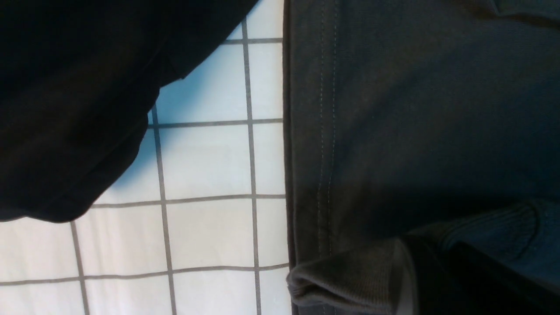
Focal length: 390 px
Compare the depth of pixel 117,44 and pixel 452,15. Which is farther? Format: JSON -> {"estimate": "pixel 452,15"}
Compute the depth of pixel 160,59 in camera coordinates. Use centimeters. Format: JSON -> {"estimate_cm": 16}
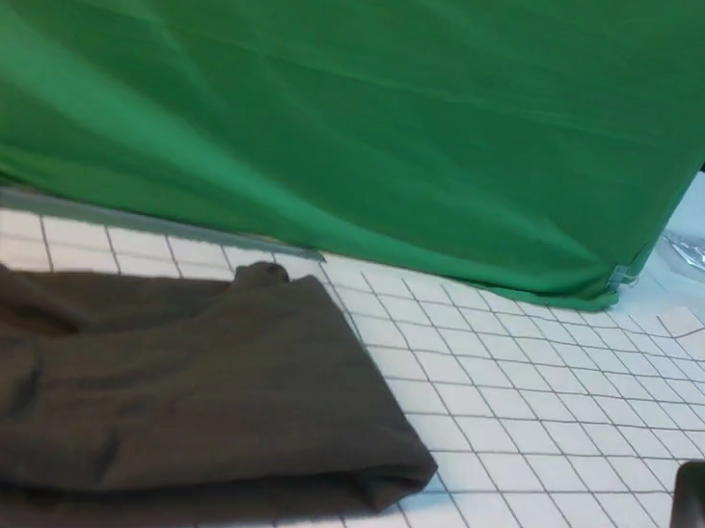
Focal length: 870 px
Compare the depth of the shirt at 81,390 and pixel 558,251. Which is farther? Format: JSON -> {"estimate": "pixel 558,251"}
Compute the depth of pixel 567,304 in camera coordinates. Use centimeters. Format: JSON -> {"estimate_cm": 97}
